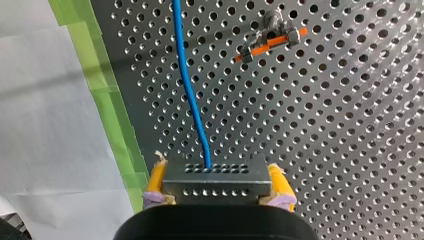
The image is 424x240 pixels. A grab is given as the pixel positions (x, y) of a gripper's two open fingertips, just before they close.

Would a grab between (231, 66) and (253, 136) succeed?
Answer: No

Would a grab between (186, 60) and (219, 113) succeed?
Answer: No

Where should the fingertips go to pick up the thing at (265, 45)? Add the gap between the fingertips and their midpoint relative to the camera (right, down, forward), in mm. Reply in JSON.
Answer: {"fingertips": [[258, 15], [273, 63]], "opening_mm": 32, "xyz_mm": [34, -56, 192]}

